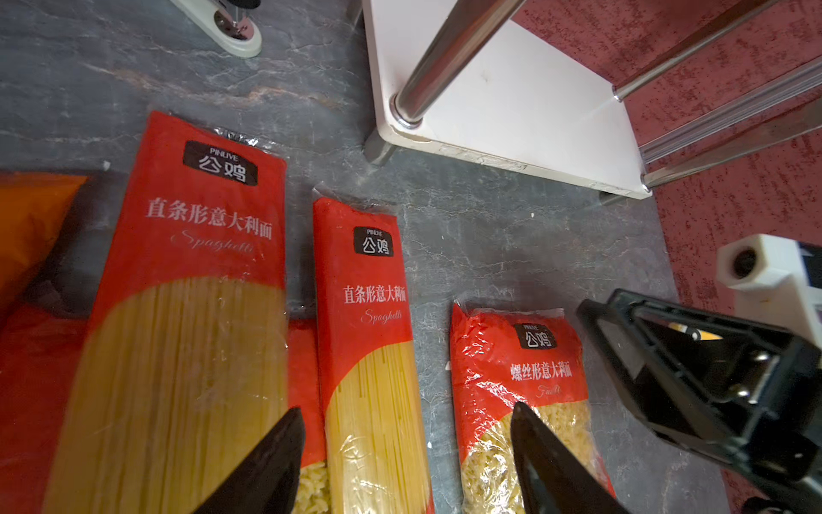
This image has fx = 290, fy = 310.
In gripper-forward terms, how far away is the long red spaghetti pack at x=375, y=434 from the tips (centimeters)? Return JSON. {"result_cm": 6.1}
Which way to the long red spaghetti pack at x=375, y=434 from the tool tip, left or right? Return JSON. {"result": "left"}
